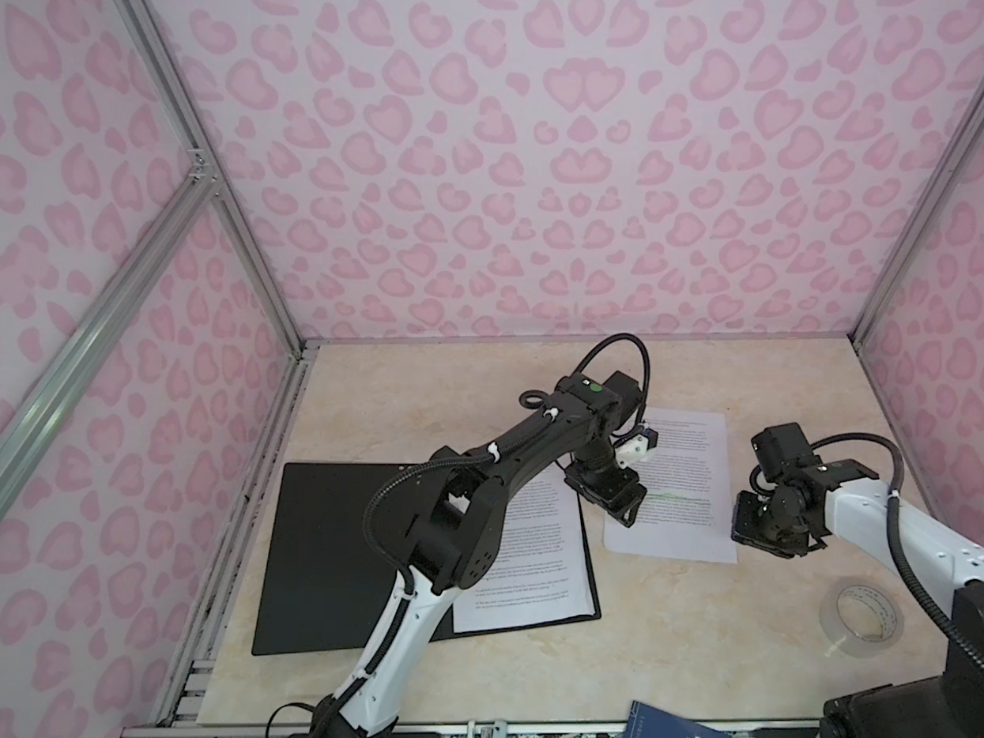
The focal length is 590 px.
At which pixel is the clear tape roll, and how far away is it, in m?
(849, 626), 0.822 m
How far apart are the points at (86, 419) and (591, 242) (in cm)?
80.4
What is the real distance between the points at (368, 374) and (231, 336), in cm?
25.3
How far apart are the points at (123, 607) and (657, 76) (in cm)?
105.2
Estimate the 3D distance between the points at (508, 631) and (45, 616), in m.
0.551
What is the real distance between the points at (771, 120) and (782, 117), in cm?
1.6
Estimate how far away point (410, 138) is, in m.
0.941
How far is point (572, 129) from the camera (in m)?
0.934
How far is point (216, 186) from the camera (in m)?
0.939
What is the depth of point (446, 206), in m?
1.034
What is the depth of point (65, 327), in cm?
69.0
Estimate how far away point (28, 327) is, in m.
0.645
